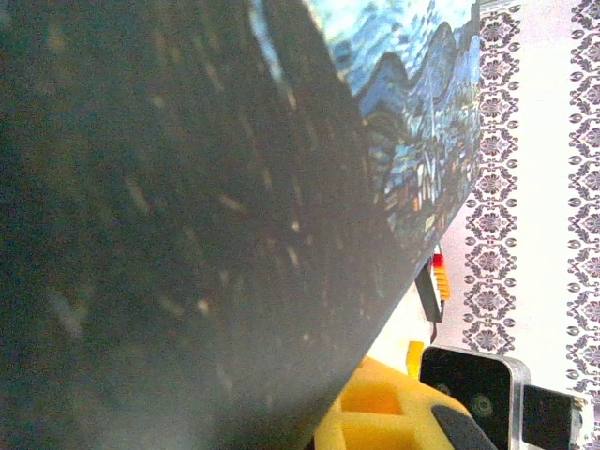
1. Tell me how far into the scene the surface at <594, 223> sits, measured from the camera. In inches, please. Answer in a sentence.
The range from the camera to the surface at <594, 223> is 19.7 inches.
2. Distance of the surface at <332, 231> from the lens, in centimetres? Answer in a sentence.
The range from the camera to the surface at <332, 231> is 5.9 centimetres.
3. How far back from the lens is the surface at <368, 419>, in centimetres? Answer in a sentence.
From where the picture was taken, the surface at <368, 419> is about 5.9 centimetres away.
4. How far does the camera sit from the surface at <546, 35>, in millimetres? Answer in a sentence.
The range from the camera to the surface at <546, 35> is 539 millimetres.
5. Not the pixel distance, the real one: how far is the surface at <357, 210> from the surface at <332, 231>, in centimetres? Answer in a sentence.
The vector from the surface at <357, 210> to the surface at <332, 231> has a length of 0.7 centimetres.
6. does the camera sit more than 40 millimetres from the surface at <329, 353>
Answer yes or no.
Yes.
